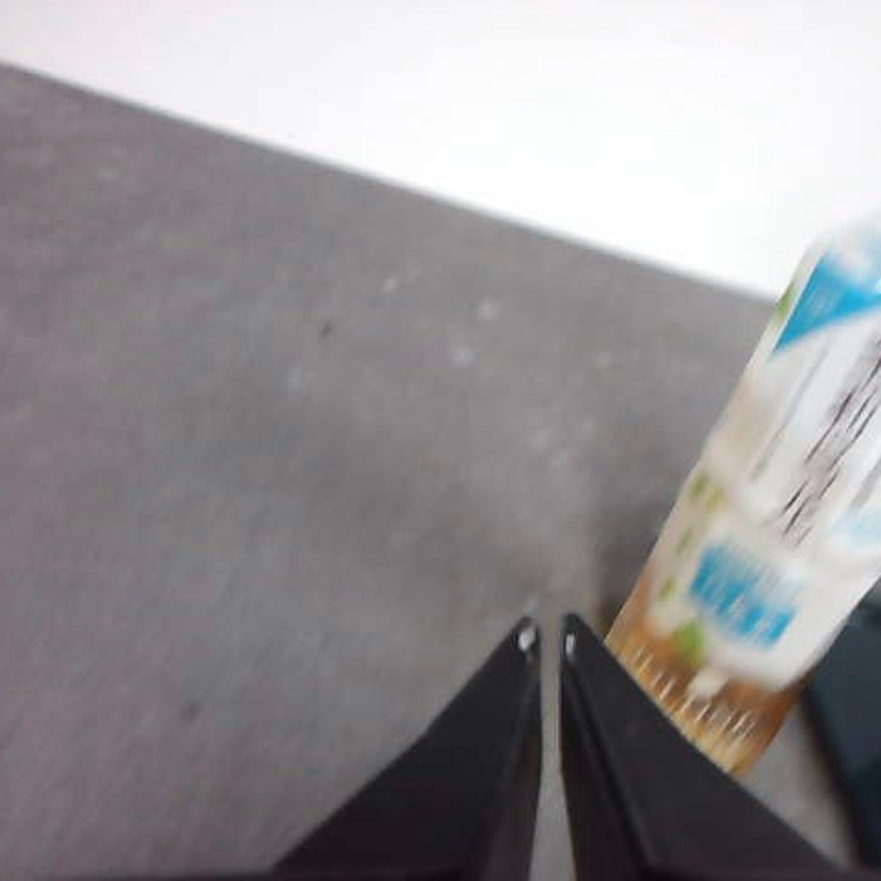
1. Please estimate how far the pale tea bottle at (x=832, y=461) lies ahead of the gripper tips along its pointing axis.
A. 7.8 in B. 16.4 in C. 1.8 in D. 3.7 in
D. 3.7 in
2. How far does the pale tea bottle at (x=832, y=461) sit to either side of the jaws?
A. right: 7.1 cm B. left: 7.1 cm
A. right: 7.1 cm
